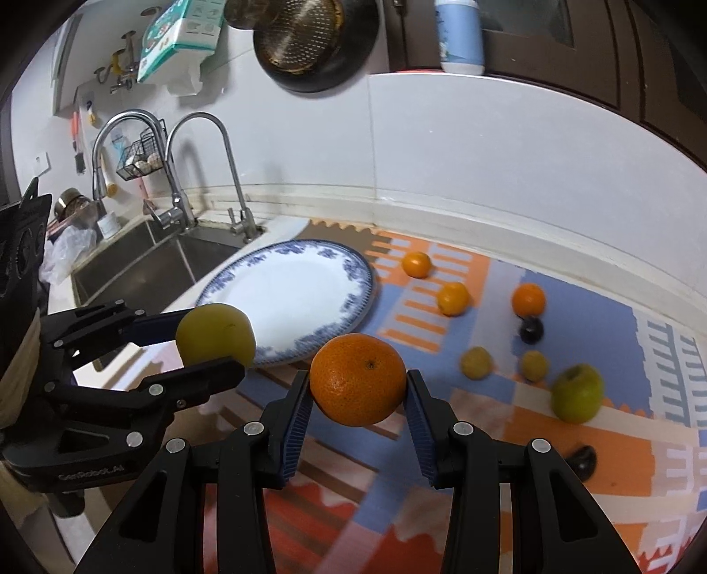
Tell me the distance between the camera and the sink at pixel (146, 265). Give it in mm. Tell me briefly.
467 mm.
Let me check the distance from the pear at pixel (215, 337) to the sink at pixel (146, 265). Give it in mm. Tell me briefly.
Around 532 mm, point to point.
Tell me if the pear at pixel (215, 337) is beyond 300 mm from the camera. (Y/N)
N
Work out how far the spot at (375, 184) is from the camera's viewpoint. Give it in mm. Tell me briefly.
Depth: 395 mm.
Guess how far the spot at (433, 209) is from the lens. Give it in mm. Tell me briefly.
Roughly 369 mm.
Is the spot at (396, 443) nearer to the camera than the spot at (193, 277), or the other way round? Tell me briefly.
the spot at (396, 443)
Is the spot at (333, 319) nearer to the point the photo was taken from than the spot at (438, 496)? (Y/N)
N
